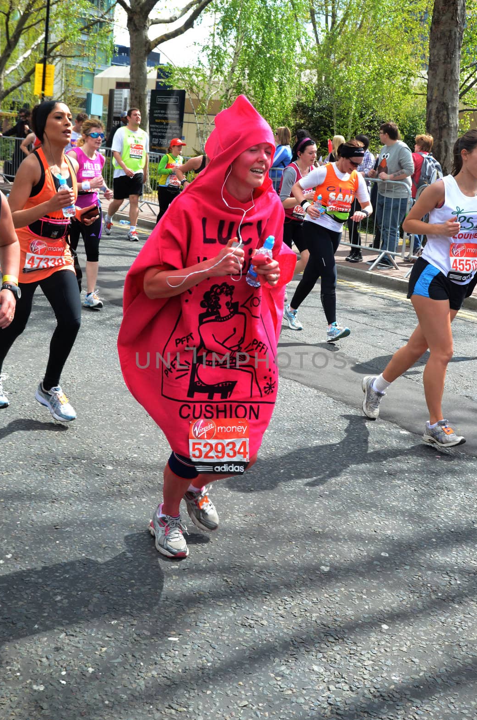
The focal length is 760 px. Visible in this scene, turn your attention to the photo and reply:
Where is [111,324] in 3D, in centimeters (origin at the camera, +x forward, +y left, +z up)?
(770, 129, 36)

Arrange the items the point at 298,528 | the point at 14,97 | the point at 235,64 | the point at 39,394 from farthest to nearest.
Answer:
the point at 14,97
the point at 235,64
the point at 39,394
the point at 298,528

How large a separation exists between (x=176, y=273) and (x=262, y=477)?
6.08 ft

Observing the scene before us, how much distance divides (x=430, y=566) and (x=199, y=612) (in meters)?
1.18

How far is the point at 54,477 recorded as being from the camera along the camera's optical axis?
4144 millimetres

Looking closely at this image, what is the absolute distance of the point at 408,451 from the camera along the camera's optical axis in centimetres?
505

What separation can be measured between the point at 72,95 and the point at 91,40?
66.0 ft

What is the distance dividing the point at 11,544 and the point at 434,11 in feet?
44.0

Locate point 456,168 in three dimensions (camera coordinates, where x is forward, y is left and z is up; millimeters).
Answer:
(5155, -1482, 1303)

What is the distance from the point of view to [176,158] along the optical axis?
43.3 ft

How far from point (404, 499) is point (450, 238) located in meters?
1.80

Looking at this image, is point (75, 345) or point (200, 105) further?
point (200, 105)

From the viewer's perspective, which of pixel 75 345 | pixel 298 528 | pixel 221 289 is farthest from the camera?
pixel 75 345

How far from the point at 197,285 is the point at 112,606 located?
132 centimetres

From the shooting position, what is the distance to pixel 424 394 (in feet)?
21.0

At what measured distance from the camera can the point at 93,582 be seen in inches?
124

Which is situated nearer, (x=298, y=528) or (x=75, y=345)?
(x=298, y=528)

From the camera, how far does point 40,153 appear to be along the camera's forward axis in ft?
15.3

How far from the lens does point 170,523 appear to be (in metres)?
3.43

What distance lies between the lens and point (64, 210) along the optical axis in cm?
480

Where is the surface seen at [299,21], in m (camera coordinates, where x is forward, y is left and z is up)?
(33.86, -2.71, 15.16)

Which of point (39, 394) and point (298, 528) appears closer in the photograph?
point (298, 528)

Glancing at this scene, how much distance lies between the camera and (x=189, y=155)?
4063 centimetres
